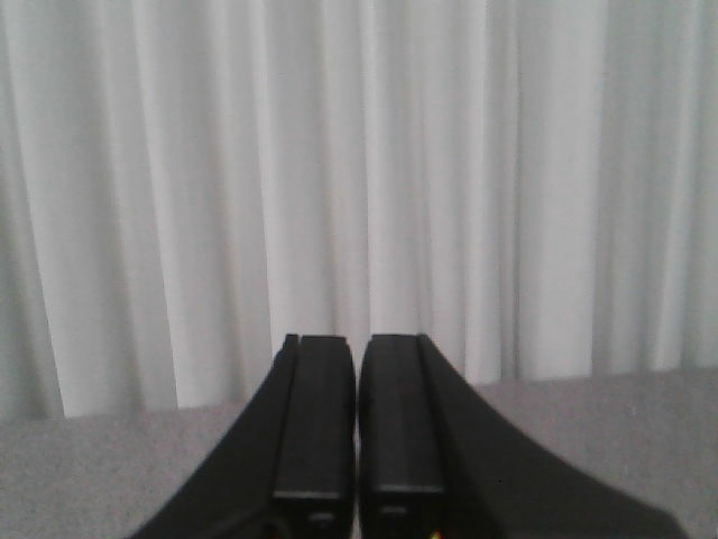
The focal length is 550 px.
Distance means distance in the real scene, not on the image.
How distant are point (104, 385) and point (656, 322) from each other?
2.475ft

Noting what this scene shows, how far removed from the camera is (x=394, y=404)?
0.10m

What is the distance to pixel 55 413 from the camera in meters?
0.77

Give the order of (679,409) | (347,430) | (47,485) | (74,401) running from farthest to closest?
(74,401) > (679,409) > (47,485) > (347,430)

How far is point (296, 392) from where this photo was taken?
9.6 centimetres

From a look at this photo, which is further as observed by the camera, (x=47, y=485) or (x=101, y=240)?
(x=101, y=240)

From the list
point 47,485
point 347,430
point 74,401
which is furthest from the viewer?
point 74,401

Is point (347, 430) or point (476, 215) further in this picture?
point (476, 215)

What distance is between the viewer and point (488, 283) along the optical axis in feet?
2.35

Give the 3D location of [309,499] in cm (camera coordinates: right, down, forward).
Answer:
(-0.7, 3.3, 7.2)

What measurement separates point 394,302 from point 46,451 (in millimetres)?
459

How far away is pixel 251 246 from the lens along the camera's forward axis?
0.73 metres

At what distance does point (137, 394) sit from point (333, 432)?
2.536 feet

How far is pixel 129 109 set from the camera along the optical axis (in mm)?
685

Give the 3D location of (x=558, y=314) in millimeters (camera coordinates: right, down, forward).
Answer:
(266, 94, 742)

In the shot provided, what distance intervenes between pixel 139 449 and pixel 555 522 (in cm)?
69.5

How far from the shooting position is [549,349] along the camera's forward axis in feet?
2.49

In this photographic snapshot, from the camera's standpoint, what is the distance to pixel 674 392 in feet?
2.35

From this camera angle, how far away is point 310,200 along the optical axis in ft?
2.32

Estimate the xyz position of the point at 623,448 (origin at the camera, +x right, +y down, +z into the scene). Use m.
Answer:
(0.291, 0.226, 0.615)

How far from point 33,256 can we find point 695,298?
0.89m

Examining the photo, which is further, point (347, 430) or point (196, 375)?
point (196, 375)

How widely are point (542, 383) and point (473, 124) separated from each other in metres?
0.36
